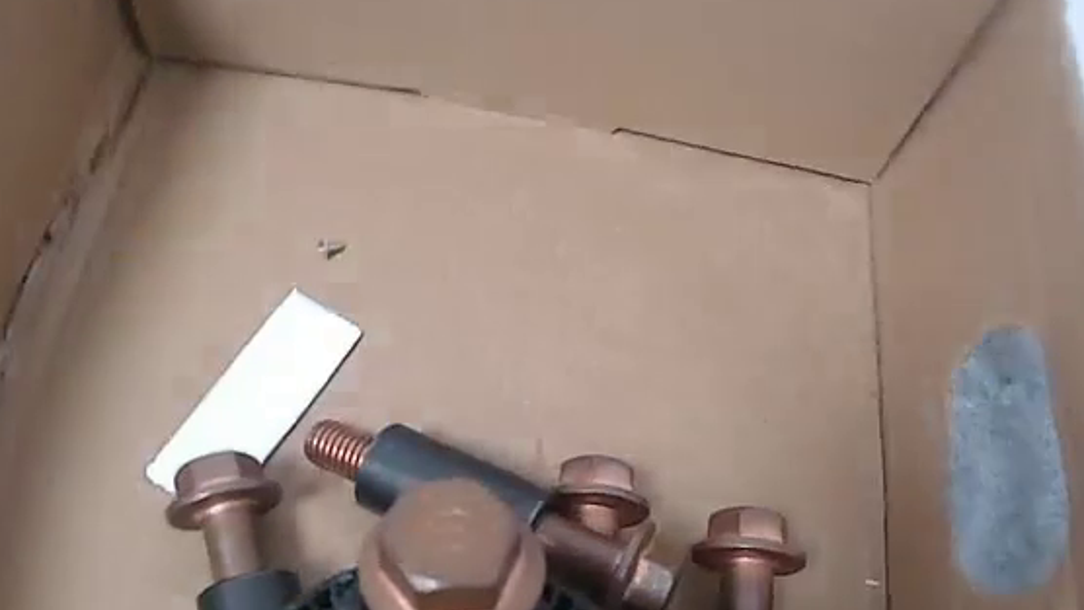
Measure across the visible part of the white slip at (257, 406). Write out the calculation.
True size: about 1.9 cm
Edge pixels: (220, 377), (290, 433)
Size in pixels = sqrt((290 - 220)^2 + (433 - 377)^2) = 90 px
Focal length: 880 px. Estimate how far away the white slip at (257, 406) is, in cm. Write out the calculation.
Depth = focal length * true size / size in pixels = 880 * 1.9 / 90 = 18.6 cm
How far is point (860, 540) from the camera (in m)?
0.19
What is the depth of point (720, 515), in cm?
17.7
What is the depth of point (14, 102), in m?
0.16
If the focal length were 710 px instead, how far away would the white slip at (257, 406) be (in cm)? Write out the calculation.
Depth = focal length * true size / size in pixels = 710 * 1.9 / 90 = 15.0 cm
